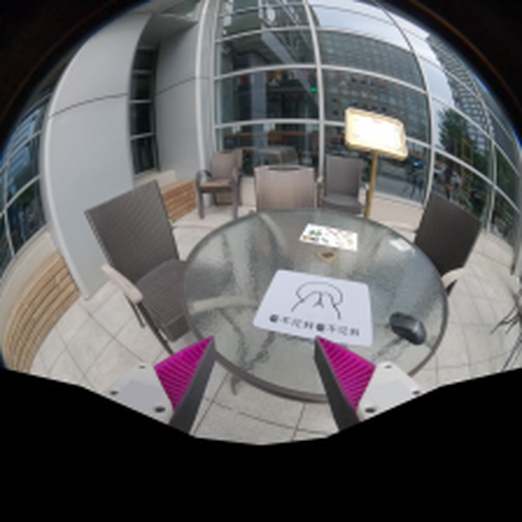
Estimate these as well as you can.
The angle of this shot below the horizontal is 35 deg.
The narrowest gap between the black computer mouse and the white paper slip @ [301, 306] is 4.2 cm.
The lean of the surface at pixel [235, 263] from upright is 90 deg.
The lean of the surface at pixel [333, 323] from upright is 89 deg.
